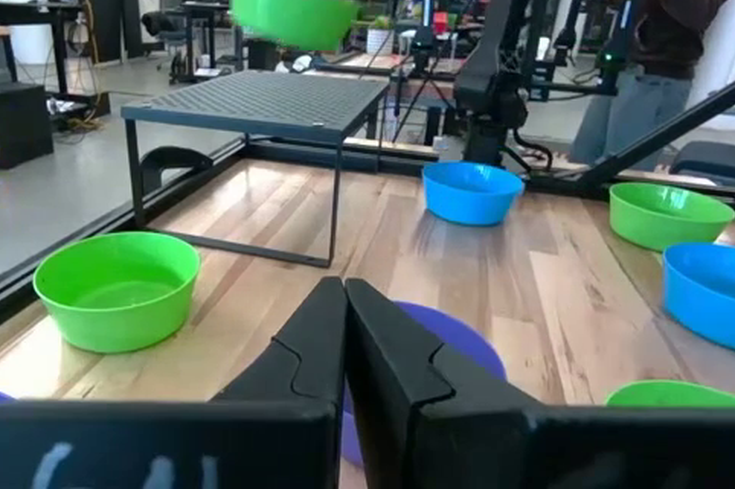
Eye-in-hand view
Could you tell me the side and height adjustment to line the gripper up with the purple bowl at x=473, y=338 in cm? Return JSON. Use signs: + is right and down. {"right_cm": 9, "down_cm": 12}
Would you need to slide right to line up with the green bowl at x=113, y=282? Return JSON. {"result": false}
Before approaching the blue bowl at x=734, y=323, how far must I move horizontally and vertically to be lined up in cm? Return JSON. Positive means right and down. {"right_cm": 31, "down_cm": 15}
